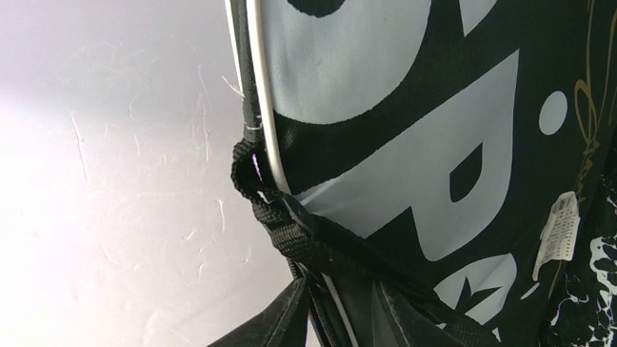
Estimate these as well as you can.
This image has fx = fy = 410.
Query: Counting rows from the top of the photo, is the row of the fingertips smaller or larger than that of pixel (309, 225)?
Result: larger
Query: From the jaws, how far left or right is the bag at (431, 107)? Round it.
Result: right by 3 centimeters
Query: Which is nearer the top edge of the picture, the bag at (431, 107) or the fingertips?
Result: the bag at (431, 107)
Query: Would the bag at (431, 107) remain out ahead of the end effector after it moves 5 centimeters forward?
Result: no
